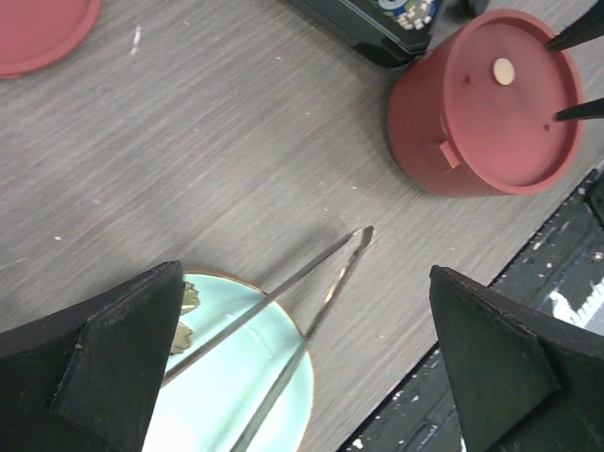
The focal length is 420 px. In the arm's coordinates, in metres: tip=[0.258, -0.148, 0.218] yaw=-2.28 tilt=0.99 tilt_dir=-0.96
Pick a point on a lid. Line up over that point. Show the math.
Lid: at (511, 81)
Spot straight below the gripper: (216, 259)
Gap right in the image ≈ 0.214 m
Gap up in the image ≈ 0.143 m
Image right, in the arm's axes = (cos(yaw), sin(yaw)) = (cos(-2.28), sin(-2.28)) = (-0.651, -0.759)
Image up, in the arm's axes = (-sin(yaw), cos(yaw)) = (0.759, -0.651)
Move = gap right · image right + gap up · image up = 0.214 · (-0.651, -0.759) + 0.143 · (0.759, -0.651) = (-0.031, -0.256) m
Target = tip + move = (0.258, -0.148) + (-0.031, -0.256) = (0.227, -0.404) m
Distance to move = √((-0.031)² + (-0.256)²) = 0.258 m
Lined up before moving (within 0.02 m)? 0.258 ≥ 0.02, so no
